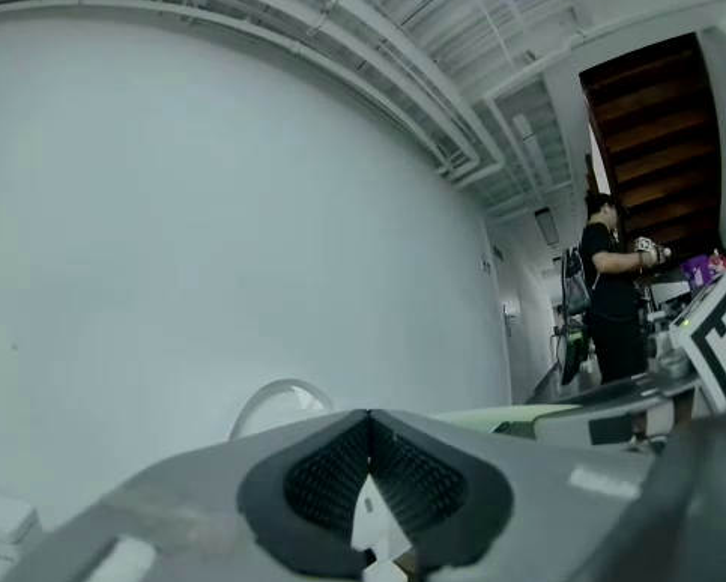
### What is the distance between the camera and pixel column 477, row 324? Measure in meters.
1.535 meters

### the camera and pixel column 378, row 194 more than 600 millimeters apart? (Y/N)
Y

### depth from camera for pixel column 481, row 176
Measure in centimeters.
178.5 centimeters

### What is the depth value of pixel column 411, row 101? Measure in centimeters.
137.9 centimeters

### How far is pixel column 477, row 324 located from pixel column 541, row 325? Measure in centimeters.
314.8 centimeters

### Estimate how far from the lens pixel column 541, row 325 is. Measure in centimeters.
349.1 centimeters

